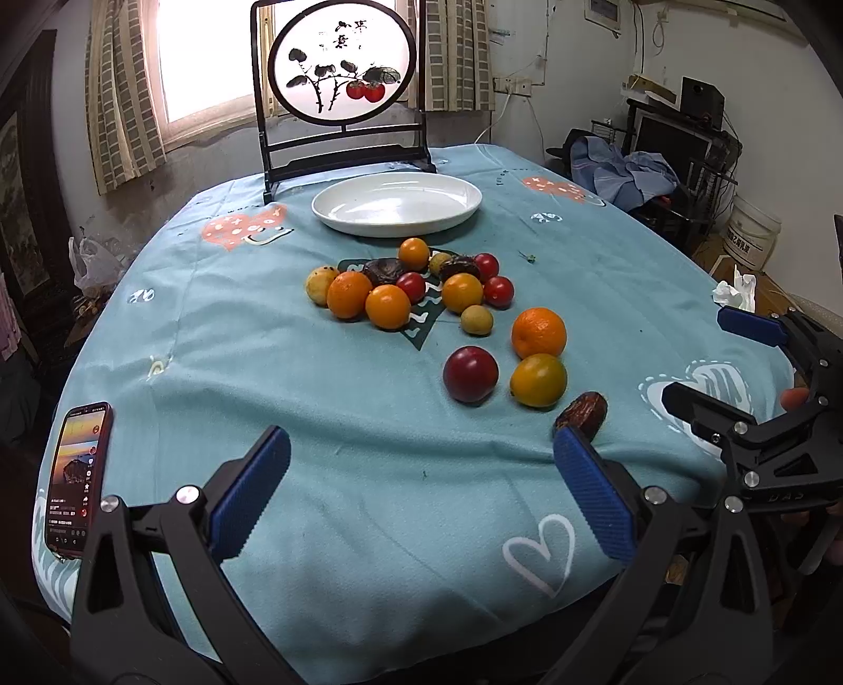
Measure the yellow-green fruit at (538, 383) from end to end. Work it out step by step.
Real size ≈ 3.8 cm
Edge pixels: (538, 353), (538, 409)
Size in the image = 409 - 353 = 56 px
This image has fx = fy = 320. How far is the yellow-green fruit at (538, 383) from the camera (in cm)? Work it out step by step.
Depth = focal length * real size / size in the image = 320 * 3.8 / 56 = 21.7 cm
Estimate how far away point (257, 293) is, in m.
0.32
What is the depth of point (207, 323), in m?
0.29
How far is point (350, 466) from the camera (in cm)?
18.7
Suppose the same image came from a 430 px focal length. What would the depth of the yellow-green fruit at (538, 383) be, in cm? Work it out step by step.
Depth = focal length * real size / size in the image = 430 * 3.8 / 56 = 29.2 cm
